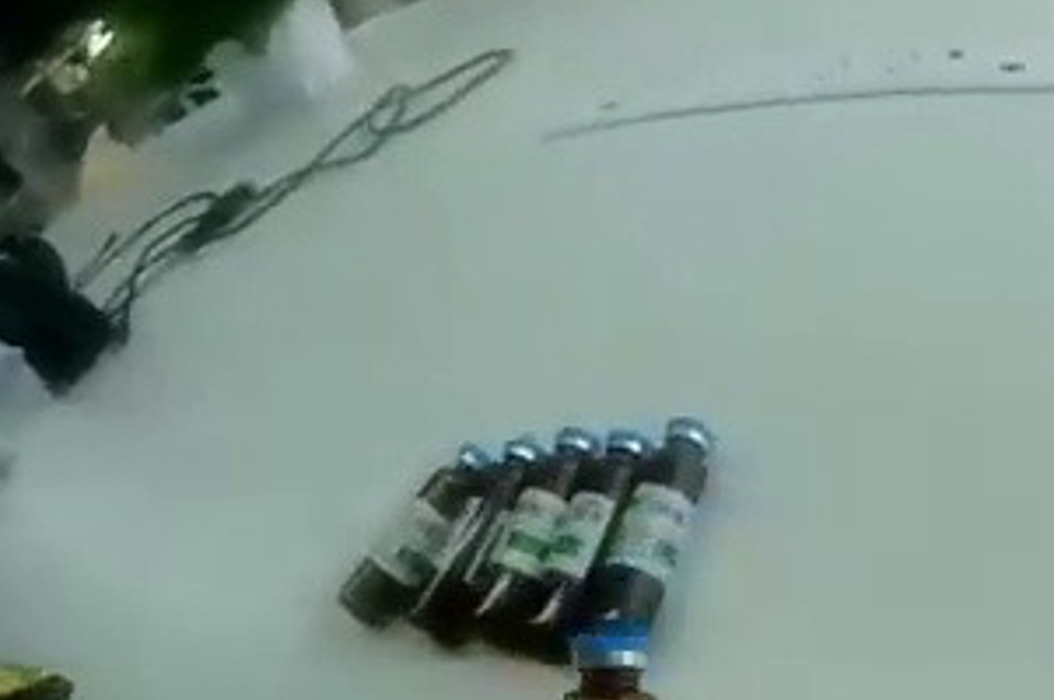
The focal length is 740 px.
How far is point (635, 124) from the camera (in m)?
0.390
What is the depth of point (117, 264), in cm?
66.0
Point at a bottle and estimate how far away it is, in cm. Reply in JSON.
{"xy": [393, 572], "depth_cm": 21.8}
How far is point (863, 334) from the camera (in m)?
0.234
